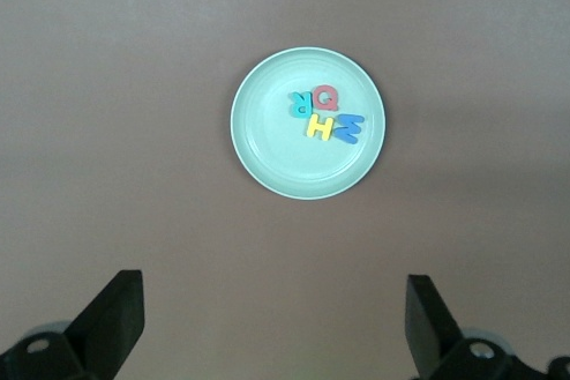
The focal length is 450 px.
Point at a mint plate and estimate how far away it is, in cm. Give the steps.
Position in the image: (272, 153)
Endpoints: (230, 123), (385, 123)
Apparent size = 385 - 230 = 155 px
Physical size: about 20.1 cm
Distance from the camera = focal length * physical size / apparent size = 450 * 20.1 / 155 = 58.4 cm
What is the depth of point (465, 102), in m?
0.595
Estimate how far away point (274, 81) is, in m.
0.589
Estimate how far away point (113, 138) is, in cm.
61.1
